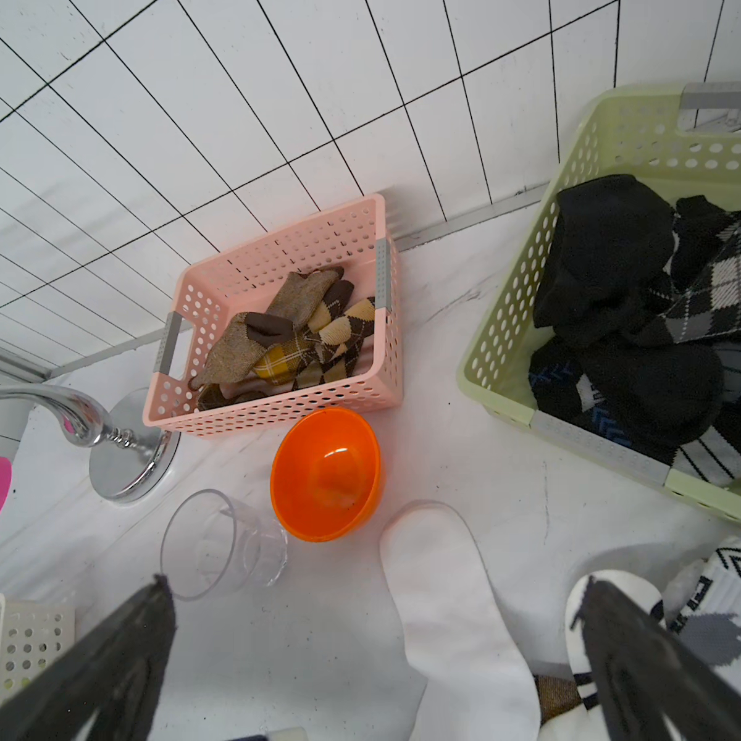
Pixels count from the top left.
- If the photo were rotated 180 degrees, which side would the pink basket @ (232, 284) end up on, right or left?
- Right
- To find the pink basket @ (232, 284) in a copy of this photo flipped top-to-bottom, should you look on the right or left?
- Left
